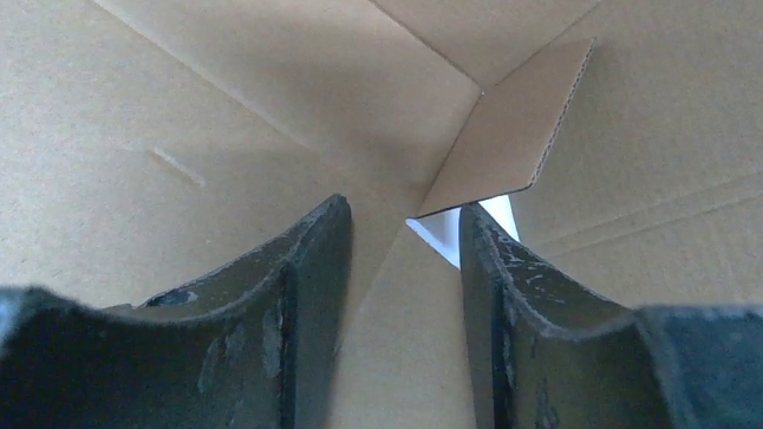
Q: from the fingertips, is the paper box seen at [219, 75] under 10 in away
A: Yes
